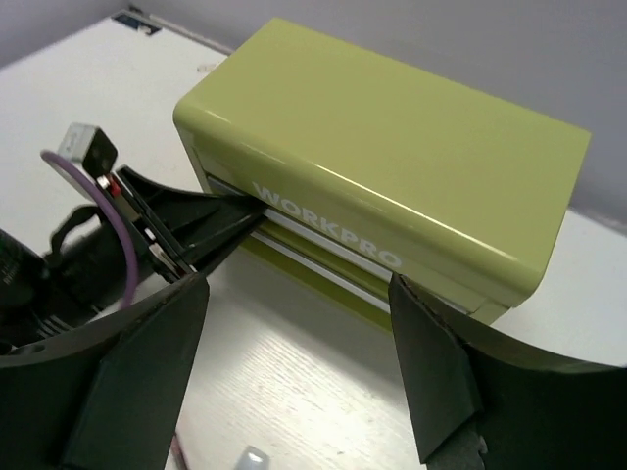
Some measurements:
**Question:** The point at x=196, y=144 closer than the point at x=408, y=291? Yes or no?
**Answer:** no

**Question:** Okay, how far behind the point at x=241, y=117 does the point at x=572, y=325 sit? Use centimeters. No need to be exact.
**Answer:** 14 centimeters

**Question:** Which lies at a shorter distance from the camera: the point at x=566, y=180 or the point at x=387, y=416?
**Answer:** the point at x=566, y=180

